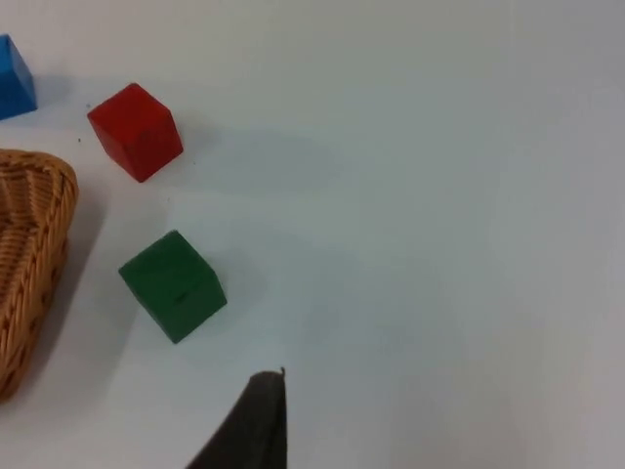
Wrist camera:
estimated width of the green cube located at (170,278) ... 4.9 centimetres
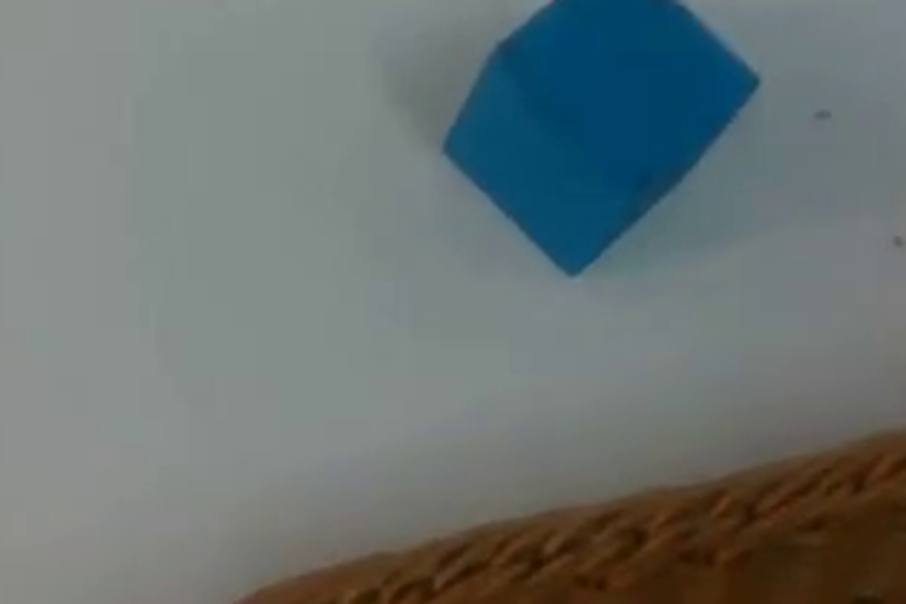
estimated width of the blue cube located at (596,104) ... 6.7 centimetres
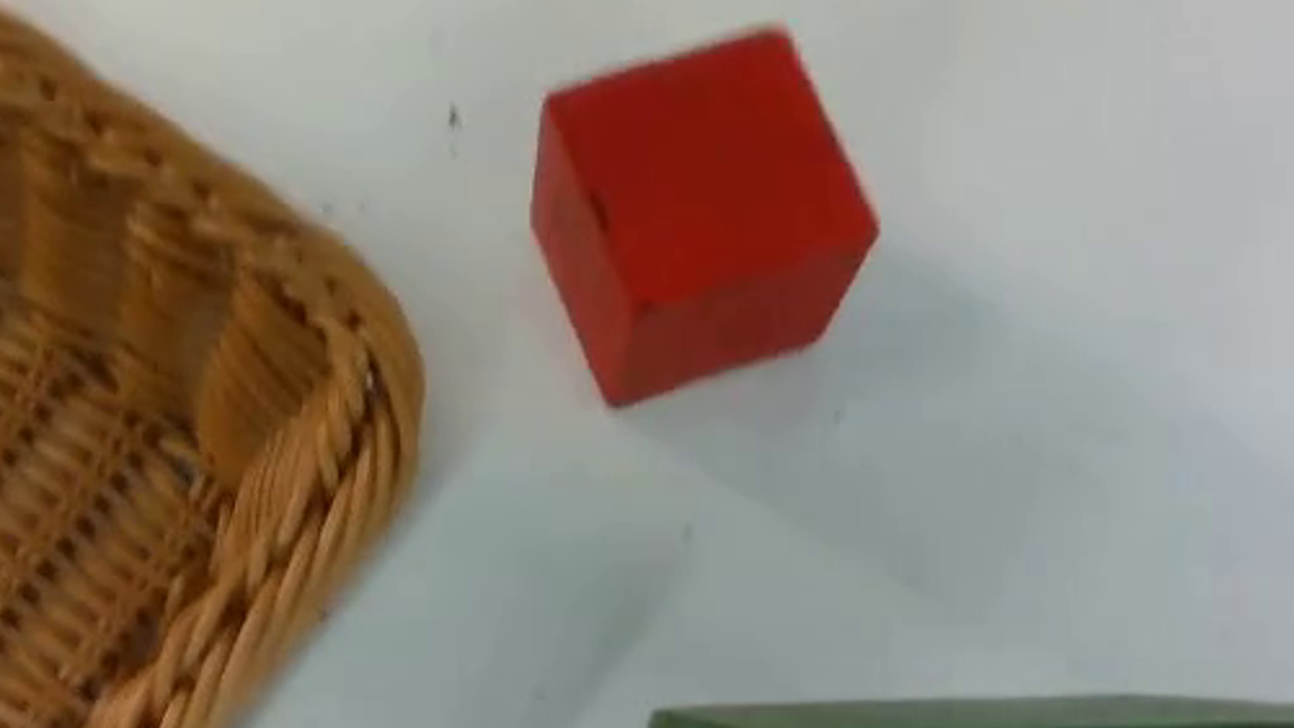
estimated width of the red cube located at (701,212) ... 6.4 centimetres
